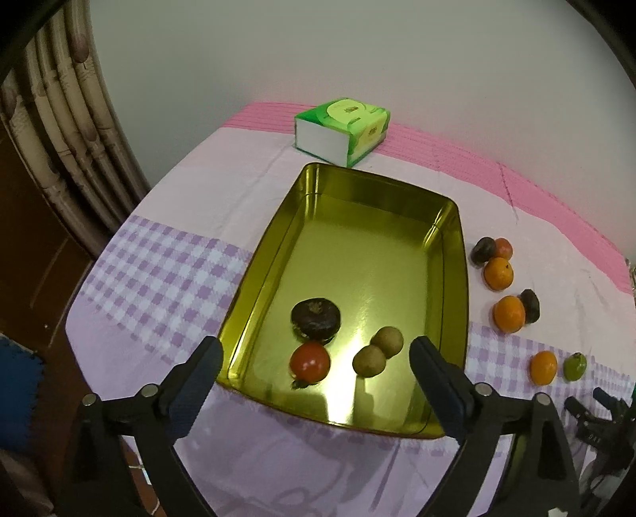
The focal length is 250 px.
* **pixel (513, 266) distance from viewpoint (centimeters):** 25
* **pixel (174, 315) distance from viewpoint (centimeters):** 21
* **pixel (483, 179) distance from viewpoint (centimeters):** 34
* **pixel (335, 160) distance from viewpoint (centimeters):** 32
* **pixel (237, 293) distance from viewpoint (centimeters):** 17
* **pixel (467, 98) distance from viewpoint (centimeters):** 31
